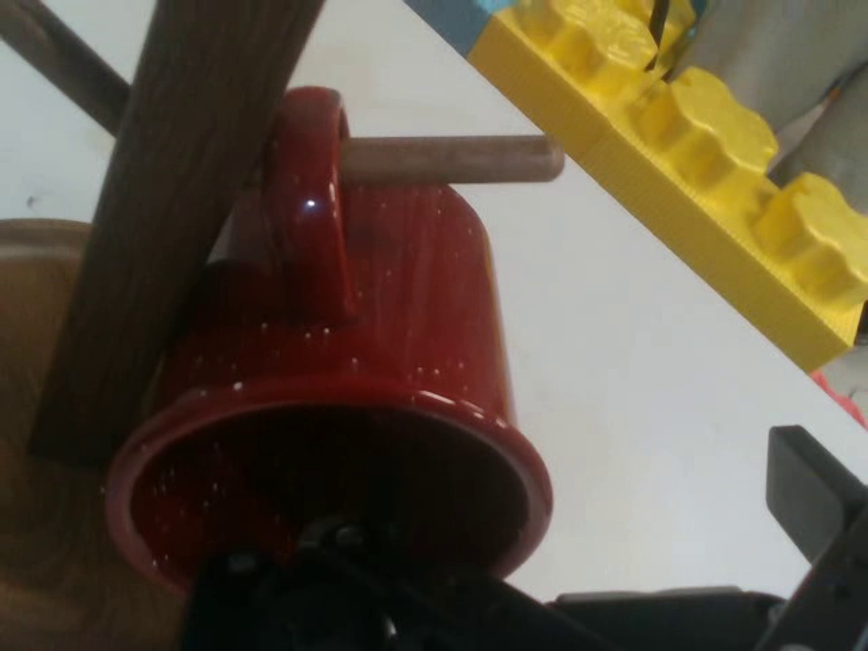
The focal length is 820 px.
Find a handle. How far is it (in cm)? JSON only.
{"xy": [303, 155], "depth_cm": 15.1}
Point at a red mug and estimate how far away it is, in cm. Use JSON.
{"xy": [332, 385], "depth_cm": 15.3}
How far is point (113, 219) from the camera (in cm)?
15.9
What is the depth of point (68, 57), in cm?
14.3
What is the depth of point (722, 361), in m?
0.444
